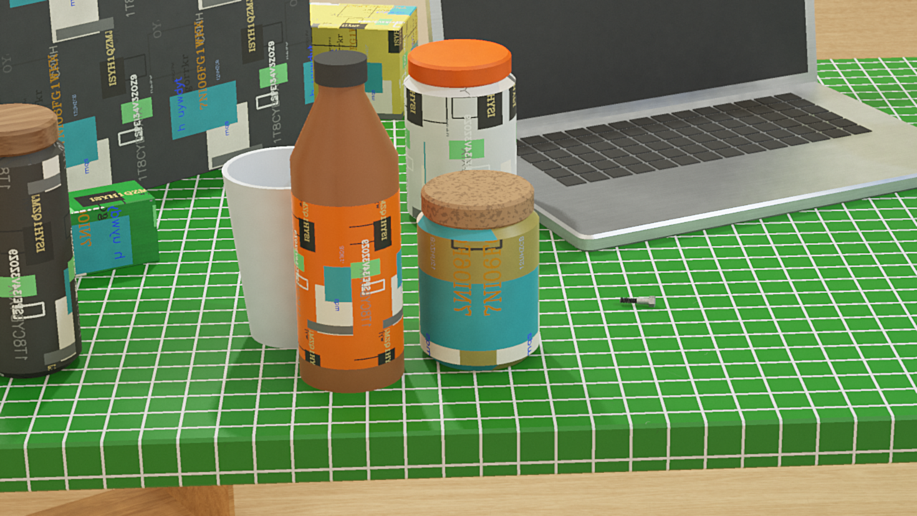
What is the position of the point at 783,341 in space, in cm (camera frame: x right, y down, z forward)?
(19.7, 5.1, 130.6)

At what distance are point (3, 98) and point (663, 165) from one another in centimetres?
47.3

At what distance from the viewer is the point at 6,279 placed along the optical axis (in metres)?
1.25

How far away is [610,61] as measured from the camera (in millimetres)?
1677

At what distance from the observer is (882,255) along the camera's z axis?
56.47 inches

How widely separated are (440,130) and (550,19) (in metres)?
0.23

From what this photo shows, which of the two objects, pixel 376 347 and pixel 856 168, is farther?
pixel 856 168

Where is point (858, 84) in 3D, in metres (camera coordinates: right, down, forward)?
(0.333, -0.145, 1.793)

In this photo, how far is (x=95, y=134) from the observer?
5.040 ft

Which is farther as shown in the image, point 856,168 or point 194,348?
point 856,168

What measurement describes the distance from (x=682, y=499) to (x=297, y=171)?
179.9cm

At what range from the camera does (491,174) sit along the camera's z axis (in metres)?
1.28

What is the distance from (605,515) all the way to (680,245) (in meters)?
1.47

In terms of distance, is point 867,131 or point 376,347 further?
point 867,131

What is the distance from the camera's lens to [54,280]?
1256 millimetres

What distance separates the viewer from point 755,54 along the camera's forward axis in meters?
1.73

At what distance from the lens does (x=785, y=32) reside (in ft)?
5.71
